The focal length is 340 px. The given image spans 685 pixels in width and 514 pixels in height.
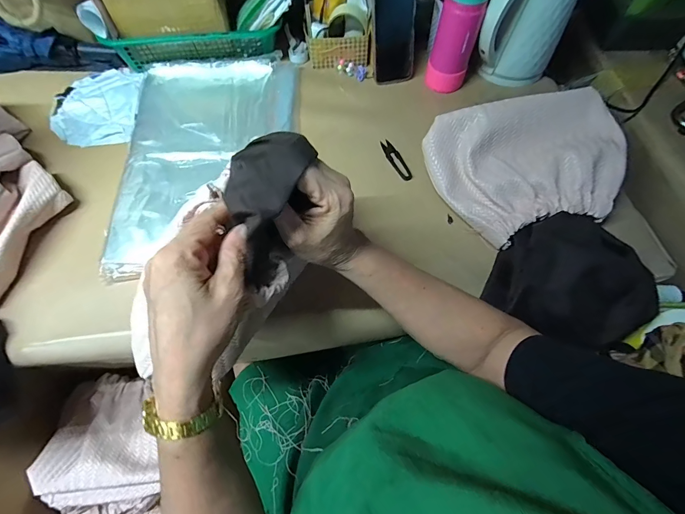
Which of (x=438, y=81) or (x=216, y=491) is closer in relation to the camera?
(x=216, y=491)

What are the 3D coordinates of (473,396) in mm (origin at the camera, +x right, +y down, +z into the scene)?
(111, 118, 287)

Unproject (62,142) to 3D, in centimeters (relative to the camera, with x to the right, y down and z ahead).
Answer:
(-50.9, -20.9, 61.5)

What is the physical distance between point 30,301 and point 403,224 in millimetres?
567

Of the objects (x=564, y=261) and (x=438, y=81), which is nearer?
(x=564, y=261)

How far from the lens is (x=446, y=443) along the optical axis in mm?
242

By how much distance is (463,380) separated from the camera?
1.062 feet

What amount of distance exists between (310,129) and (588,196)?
47.3 cm

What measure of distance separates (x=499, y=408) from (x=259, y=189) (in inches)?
9.64

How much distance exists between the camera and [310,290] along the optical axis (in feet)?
1.54

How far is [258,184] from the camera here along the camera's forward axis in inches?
9.29

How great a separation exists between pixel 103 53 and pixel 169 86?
6.87 inches

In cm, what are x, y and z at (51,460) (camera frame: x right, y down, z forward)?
(-51.6, 36.0, 59.8)

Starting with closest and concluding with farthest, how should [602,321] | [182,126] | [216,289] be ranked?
[216,289] → [602,321] → [182,126]

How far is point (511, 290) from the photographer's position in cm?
49.5

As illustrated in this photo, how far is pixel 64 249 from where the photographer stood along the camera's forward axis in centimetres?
53.2

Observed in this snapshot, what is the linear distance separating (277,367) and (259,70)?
22.68 inches

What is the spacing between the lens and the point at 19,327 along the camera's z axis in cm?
46.5

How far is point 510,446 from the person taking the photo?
0.22 meters

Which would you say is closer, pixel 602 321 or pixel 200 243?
pixel 200 243

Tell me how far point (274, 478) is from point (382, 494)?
12.52 inches

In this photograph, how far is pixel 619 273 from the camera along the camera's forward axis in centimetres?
50.6

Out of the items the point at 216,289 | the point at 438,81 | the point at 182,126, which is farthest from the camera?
the point at 438,81
